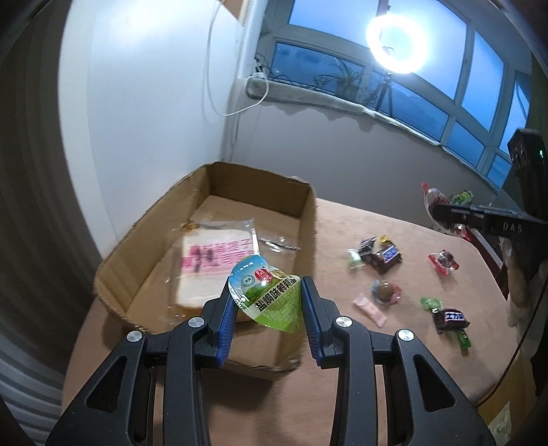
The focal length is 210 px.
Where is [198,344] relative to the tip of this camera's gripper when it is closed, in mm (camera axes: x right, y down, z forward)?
(-27, 10, -61)

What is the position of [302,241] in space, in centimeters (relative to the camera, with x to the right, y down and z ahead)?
(4.1, 1.7, 26.4)

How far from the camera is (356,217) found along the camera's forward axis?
37.9 centimetres

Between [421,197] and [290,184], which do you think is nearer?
[290,184]

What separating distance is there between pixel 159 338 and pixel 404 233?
45.3cm

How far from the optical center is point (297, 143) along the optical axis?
0.73 metres

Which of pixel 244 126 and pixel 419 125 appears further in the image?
pixel 419 125

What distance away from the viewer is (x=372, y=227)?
1.200 feet

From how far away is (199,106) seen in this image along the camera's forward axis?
391 millimetres

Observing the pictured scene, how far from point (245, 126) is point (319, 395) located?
775 mm

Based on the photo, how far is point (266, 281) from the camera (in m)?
0.11

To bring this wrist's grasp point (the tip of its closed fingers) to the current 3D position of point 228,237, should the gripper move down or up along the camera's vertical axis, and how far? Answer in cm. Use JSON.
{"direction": "up", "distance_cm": 2.6}

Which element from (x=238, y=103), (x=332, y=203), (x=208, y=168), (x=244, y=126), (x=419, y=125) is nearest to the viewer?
(x=208, y=168)

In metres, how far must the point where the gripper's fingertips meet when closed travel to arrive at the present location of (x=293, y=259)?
0.14

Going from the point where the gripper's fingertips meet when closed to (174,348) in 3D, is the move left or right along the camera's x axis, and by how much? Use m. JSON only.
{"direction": "left", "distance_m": 0.034}

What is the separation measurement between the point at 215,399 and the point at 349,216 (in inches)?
14.09

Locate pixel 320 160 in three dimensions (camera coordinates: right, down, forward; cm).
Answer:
(19.0, -26.1, 76.4)

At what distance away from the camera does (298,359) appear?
0.11 m

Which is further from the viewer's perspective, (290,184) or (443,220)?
(290,184)

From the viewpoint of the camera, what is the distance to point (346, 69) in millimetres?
1020

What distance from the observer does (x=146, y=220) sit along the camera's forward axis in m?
0.19

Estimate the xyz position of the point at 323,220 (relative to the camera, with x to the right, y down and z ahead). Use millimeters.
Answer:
(90, -13, 349)

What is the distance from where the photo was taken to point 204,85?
372mm

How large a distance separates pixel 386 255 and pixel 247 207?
22.9 cm

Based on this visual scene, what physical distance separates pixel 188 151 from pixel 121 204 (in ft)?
0.78

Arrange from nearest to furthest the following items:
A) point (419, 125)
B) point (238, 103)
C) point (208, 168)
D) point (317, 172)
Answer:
point (208, 168) < point (238, 103) < point (317, 172) < point (419, 125)

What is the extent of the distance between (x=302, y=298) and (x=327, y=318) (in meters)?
0.02
